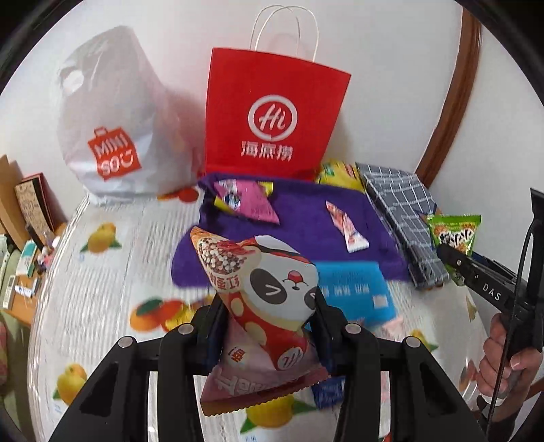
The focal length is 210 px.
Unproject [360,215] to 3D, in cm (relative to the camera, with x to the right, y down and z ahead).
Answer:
(19.4, -4.4, 40.9)

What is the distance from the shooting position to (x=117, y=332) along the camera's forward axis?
0.610 ft

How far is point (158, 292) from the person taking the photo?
23.7cm

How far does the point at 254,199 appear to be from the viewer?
0.31 meters

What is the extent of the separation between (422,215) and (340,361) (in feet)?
1.81

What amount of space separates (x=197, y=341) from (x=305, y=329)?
4.5cm

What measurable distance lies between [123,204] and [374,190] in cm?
51.7

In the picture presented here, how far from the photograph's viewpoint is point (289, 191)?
0.41 meters

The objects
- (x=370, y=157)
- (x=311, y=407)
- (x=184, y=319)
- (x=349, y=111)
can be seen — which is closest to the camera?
(x=311, y=407)

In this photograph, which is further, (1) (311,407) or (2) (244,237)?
(2) (244,237)

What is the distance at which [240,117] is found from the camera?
30.9 centimetres

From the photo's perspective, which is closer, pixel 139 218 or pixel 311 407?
pixel 311 407

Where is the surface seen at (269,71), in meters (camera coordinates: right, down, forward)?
(0.002, -0.255, 0.249)

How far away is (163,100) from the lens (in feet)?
0.83

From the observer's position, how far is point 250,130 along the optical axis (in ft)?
1.08

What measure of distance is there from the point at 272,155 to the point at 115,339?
1.265 feet

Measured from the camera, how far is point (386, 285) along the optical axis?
238 millimetres

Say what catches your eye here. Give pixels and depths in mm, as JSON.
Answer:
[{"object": "purple towel", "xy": [302, 224], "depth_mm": 369}, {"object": "pink packet", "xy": [251, 202], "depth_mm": 312}, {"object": "fruit-print tablecloth", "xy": [102, 282], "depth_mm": 222}, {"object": "white Miniso plastic bag", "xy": [112, 129], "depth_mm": 217}, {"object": "red paper bag", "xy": [272, 119], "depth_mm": 316}, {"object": "blue tissue pack", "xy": [353, 292], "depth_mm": 221}]
